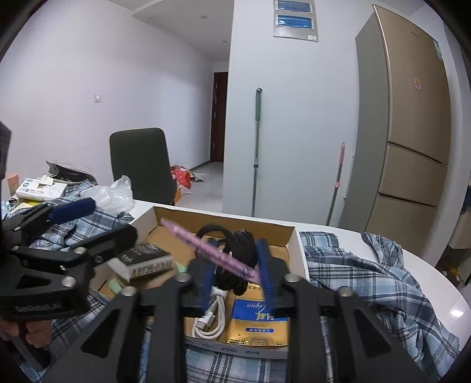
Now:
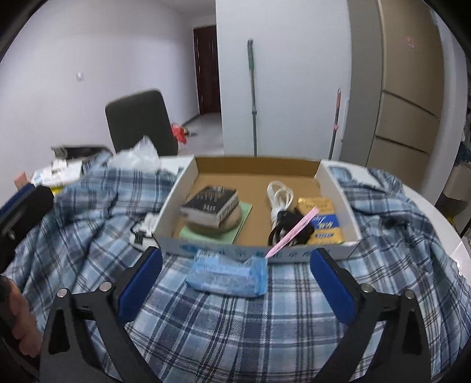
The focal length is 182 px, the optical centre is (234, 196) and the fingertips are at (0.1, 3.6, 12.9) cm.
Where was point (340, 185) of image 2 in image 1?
[314, 259]
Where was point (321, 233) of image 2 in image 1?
[256, 327]
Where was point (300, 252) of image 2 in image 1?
[216, 346]
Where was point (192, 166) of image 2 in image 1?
[149, 215]
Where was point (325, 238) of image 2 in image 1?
[260, 334]
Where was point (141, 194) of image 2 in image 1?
[96, 232]
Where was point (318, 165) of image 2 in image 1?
[292, 232]
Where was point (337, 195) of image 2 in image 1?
[302, 275]
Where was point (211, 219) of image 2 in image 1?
[123, 270]
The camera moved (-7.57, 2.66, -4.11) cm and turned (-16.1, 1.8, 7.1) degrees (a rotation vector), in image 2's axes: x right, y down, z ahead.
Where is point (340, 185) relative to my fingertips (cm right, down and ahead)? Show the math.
Same point in image 1: (314, 259)
Lens distortion: too large to triangulate
Estimated depth ≈ 29.7 cm
Right of the camera ≈ 19.8 cm
Down from the camera ≈ -2.0 cm
Offset = (right, down, depth) − fingertips = (19.8, -2.0, 29.7) − (0.1, 3.6, 12.9) = (19.7, -5.6, 16.8) cm
Would closing now pinch that exact spot? no
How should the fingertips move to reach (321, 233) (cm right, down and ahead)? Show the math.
Same point in image 1: (256, 327)
Lens distortion: noticeable, but triangulation still works here
Corrected for the turn = (256, 327) rotated by (16.1, -1.8, -7.1) degrees = (258, 258)
Shift in x = 258 − 321 = -63 px
Pixels from centre = 258 − 234 = 24 px
Depth = (focal length × move right − pixels from centre × move ahead) ÷ shift = (182 × (-7.57) − 24 × (-4.11)) ÷ (-63) = (-1377.74 − (-98.64)) ÷ (-63) = -1279.1 ÷ (-63) = 20.3 cm
Right of the camera ≈ 10.8 cm
Down from the camera ≈ 4.6 cm
Offset = (right, down, depth) − fingertips = (10.8, 4.6, 20.3) − (0.1, 3.6, 12.9) = (10.7, 1.0, 7.4) cm
Would closing now pinch that exact spot? no
